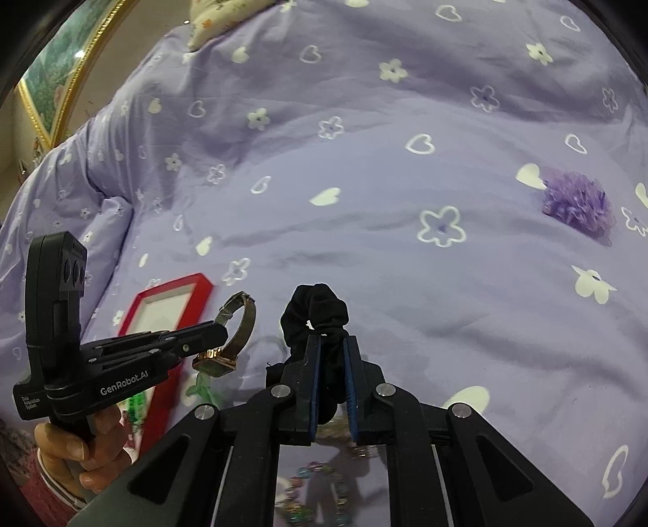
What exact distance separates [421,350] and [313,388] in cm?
10.1

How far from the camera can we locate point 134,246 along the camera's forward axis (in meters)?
0.549

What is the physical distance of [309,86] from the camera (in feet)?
1.077

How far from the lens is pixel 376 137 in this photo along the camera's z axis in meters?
0.306

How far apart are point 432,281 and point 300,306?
10.2cm

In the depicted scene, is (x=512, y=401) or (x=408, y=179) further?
(x=408, y=179)

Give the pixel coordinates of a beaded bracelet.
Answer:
(316, 495)

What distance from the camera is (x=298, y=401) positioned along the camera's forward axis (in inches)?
2.83

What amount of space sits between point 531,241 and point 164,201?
688 millimetres

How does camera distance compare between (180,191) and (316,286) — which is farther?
(180,191)

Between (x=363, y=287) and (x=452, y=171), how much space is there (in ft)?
0.551

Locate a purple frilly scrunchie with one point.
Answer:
(577,203)

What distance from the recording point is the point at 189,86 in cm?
32.5

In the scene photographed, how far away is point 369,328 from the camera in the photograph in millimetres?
179

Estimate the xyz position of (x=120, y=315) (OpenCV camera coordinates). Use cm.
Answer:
(-46.1, 8.4, 40.0)

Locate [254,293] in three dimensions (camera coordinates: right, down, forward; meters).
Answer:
(-0.081, 0.017, 0.260)

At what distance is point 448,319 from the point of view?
155mm

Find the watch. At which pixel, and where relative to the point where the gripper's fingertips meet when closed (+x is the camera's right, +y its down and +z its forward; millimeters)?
[241,330], offset (-67, 4, 48)

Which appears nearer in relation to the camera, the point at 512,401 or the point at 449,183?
the point at 512,401

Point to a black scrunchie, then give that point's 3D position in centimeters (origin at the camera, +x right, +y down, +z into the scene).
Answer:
[320, 310], at (-0.5, 1.7, 13.1)

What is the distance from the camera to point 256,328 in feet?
0.750
